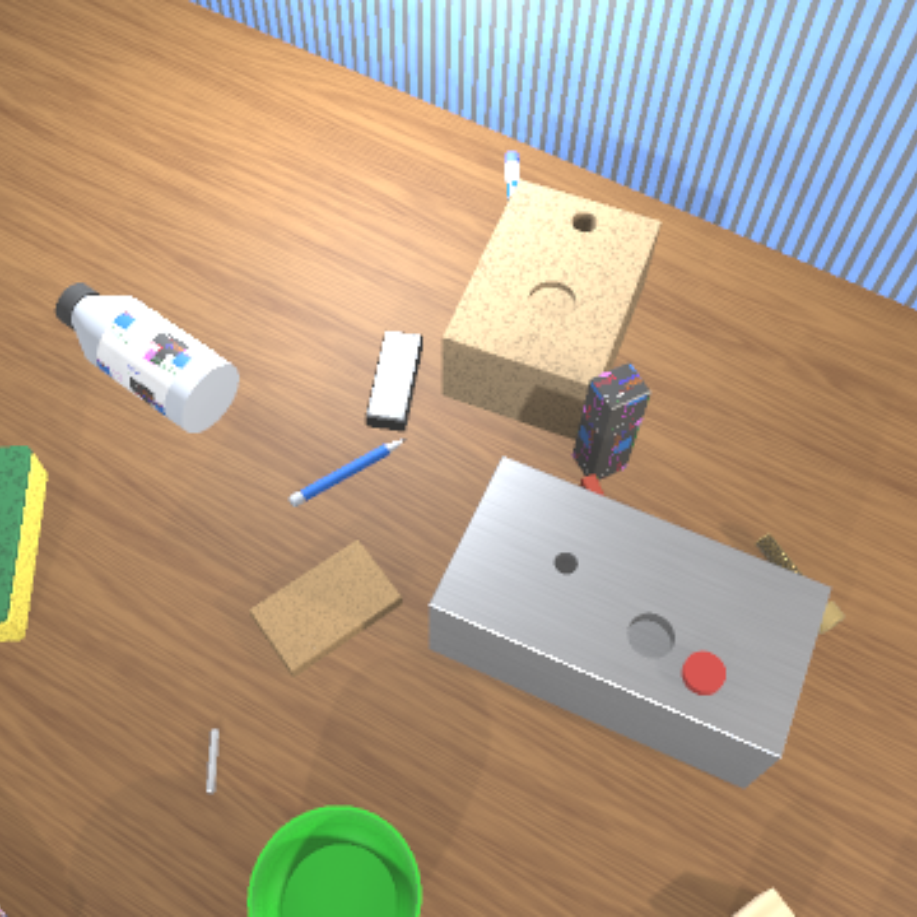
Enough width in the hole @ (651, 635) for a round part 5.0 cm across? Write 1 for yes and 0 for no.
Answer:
0
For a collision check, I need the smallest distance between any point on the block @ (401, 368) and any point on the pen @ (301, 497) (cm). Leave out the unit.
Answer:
0.6
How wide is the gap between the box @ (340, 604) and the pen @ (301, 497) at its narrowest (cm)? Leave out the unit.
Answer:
4.3
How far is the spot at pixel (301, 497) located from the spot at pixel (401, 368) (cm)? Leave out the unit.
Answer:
11.1
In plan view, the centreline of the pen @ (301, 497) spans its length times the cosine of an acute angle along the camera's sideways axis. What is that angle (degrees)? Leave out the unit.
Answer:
34
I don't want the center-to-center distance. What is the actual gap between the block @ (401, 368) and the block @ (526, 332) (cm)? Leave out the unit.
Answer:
1.8
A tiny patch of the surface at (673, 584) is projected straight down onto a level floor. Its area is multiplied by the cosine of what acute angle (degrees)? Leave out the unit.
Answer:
0
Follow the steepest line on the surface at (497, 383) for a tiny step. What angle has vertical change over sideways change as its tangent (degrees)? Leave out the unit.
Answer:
90
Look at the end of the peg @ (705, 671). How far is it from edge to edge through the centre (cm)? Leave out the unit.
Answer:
2.2
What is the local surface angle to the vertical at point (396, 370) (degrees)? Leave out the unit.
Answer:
90
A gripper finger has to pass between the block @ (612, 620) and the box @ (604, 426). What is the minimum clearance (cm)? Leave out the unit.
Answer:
4.2
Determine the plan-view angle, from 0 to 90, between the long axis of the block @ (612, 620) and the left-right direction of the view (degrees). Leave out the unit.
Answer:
24
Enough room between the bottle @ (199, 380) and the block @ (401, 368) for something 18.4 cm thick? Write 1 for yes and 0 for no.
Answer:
0
